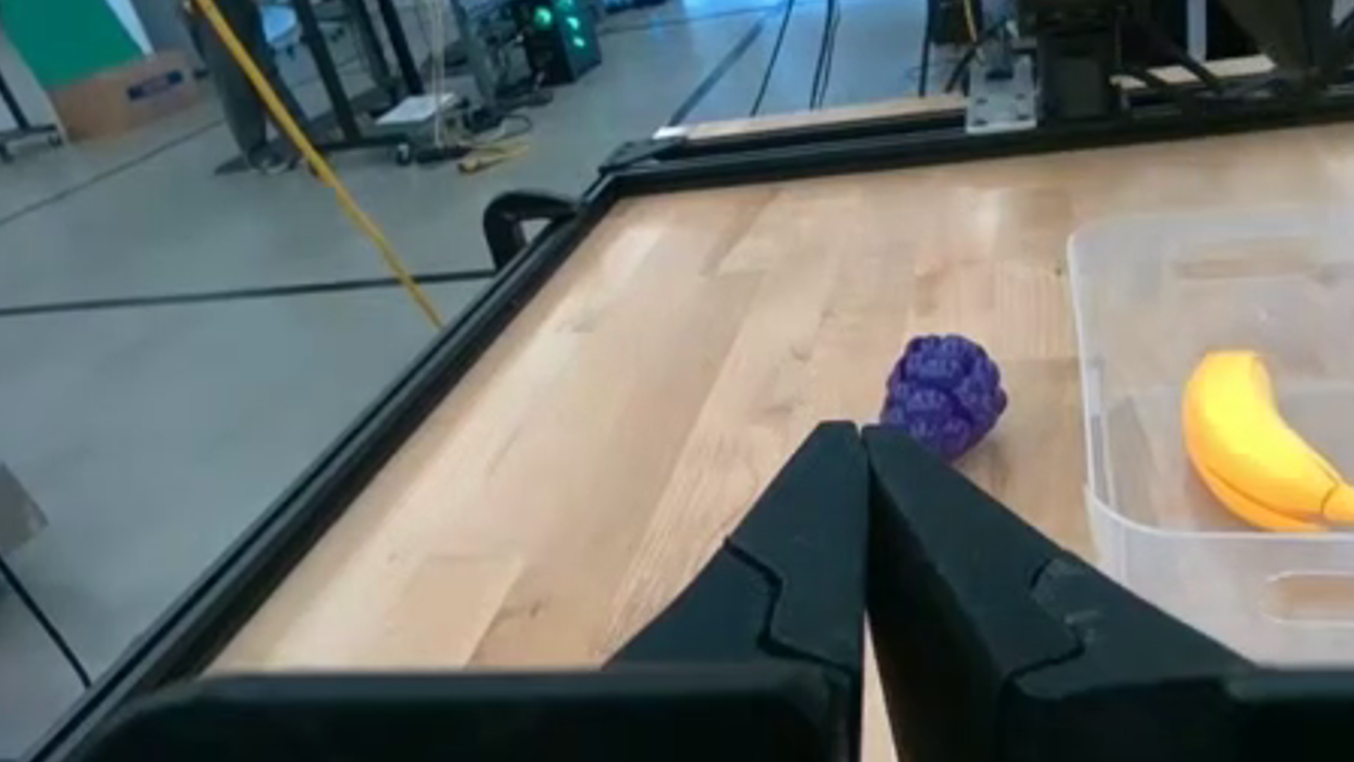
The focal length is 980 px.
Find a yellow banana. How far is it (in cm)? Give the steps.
Position in the image: (1267, 446)
Opposite edges: (1217, 498), (1297, 432)
Size in pixels = √((1297 − 1217)² + (498 − 432)²) = 104 px
Physical size ≈ 3.4 cm
Depth = focal length × physical size ÷ size in pixels = 980 × 3.4 ÷ 104 = 32.0 cm
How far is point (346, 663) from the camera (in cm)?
36.2
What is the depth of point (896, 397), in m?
0.39
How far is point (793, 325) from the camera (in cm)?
53.2
